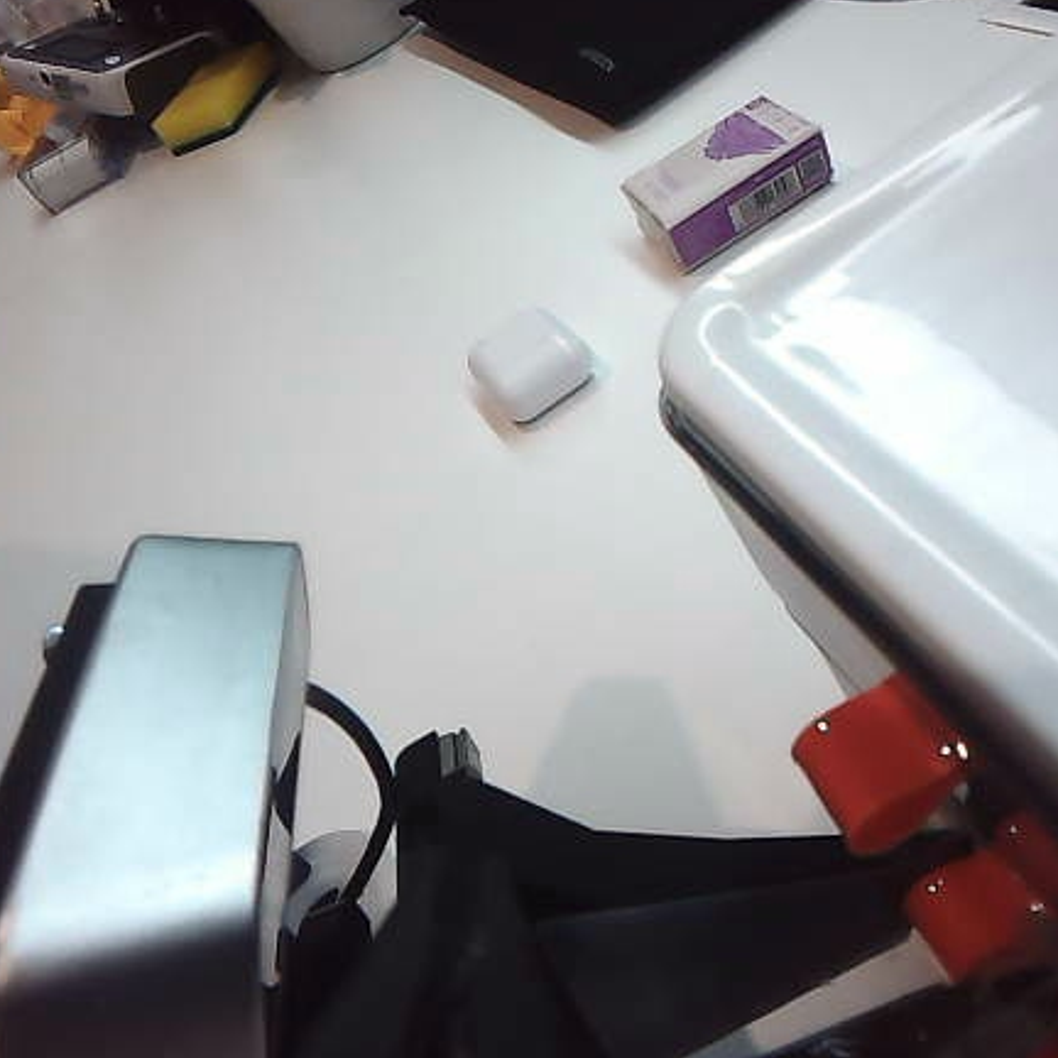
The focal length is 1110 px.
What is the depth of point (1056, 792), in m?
0.10
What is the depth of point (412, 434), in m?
0.47
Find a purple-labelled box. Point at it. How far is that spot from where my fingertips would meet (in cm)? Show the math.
Where the fingertips would meet: at (465, 902), depth ≈ 9.6 cm
Purple-labelled box: at (760, 160), depth ≈ 44.6 cm
Ahead = object depth - fingertip depth = 44.6 - 9.6 = 35.0 cm
Right of the fingertips ≈ 8.5 cm
Down from the fingertips ≈ -16.1 cm
Total distance = √(ahead² + right² + down²) = √(35.0² + 8.5² + (-16.1)²) = 39.5 cm
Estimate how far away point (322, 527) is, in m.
0.46
